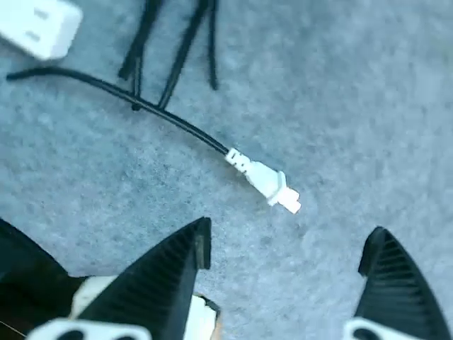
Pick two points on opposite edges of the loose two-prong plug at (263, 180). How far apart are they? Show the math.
Actual size ~ 1.5 cm
Edges: (255, 188), (274, 170)
Size in pixels = sqrt((274 - 255)**2 + (188 - 170)**2) = 26 px
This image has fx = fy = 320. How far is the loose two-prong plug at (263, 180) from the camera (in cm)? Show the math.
Distance = focal length * actual size / size in pixels = 320 * 1.5 / 26 = 18.5 cm
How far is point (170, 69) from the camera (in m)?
0.176
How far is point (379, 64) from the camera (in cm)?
17.6
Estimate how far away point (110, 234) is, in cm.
21.6
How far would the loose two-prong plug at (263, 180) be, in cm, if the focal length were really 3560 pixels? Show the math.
Distance = focal length * actual size / size in pixels = 3560 * 1.5 / 26 = 205.4 cm
